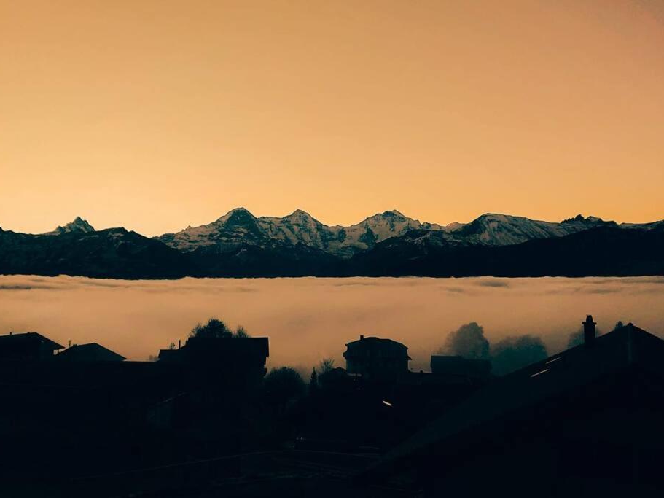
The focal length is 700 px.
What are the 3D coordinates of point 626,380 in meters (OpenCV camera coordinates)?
(3.12, 1.39, 7.34)

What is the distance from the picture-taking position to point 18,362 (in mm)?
65076

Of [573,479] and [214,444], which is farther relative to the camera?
[214,444]

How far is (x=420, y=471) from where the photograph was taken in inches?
341

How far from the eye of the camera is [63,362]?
69.7 meters

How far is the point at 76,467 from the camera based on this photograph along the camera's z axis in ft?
150

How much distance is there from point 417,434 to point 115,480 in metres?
16.8

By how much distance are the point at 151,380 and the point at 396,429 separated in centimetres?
2269

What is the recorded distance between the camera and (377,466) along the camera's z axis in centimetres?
854

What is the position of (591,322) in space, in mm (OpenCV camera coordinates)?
(6470, 1835, 17291)

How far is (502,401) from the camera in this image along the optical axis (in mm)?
13131

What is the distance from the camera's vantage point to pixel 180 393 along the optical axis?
223ft

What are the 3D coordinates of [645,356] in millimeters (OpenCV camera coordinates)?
(4456, 1523, 9849)

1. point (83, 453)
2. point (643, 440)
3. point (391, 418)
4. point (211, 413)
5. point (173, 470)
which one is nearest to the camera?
point (643, 440)

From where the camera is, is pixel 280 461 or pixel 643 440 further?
pixel 280 461

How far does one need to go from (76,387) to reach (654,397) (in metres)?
55.8

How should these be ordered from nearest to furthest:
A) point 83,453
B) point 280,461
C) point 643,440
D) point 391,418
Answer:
point 643,440 < point 280,461 < point 83,453 < point 391,418

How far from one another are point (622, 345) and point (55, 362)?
65.7 meters

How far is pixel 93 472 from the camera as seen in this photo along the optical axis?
145 ft

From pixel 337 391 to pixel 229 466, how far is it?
1145 inches

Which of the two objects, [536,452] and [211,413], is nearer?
[536,452]

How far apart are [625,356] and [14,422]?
177 ft

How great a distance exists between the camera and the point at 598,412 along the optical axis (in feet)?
24.7
